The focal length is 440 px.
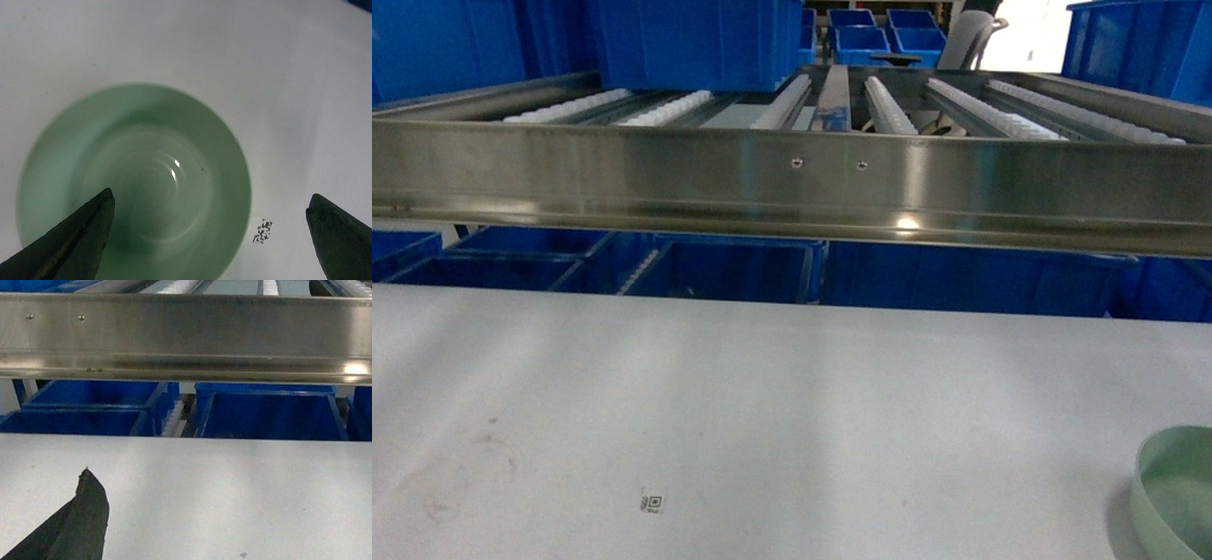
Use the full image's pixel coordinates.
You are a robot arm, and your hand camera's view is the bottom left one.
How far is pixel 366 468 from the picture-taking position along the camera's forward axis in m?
0.493

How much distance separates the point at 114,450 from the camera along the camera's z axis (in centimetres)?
56.3

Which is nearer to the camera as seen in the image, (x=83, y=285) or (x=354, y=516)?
(x=354, y=516)

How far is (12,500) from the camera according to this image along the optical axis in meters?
0.500

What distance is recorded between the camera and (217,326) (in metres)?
0.482

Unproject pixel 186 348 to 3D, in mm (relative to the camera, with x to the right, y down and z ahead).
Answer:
(1, -82, 500)

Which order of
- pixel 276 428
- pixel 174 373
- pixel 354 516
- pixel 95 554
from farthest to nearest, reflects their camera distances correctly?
pixel 276 428, pixel 174 373, pixel 354 516, pixel 95 554

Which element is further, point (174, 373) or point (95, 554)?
point (174, 373)

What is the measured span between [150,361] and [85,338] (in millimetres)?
75

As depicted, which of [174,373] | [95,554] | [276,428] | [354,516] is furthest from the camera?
[276,428]

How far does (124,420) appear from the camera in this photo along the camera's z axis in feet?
3.872

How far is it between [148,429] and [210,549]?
775 millimetres

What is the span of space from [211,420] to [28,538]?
1097 millimetres

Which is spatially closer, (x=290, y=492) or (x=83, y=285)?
(x=290, y=492)

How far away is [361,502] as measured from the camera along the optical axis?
44.7 cm

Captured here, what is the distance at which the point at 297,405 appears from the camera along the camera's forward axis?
4.058 feet

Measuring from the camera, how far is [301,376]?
495 mm

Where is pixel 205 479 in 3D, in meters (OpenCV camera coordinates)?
(0.022, 0.067, 0.501)

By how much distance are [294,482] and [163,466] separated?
0.501ft

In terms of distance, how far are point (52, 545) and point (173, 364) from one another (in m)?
0.437

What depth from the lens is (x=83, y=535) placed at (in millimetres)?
95

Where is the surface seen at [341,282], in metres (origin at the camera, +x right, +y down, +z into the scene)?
(0.279, -0.247, 0.745)

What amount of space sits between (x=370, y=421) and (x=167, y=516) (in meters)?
0.655
